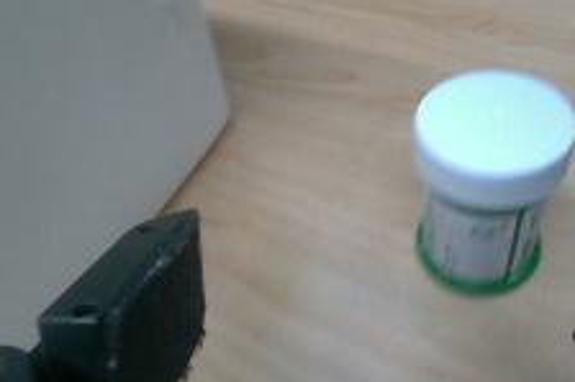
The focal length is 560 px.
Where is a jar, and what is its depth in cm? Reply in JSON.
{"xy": [494, 157], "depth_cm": 13.4}
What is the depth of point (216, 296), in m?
0.18
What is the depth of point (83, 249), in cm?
16.9
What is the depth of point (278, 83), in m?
0.25
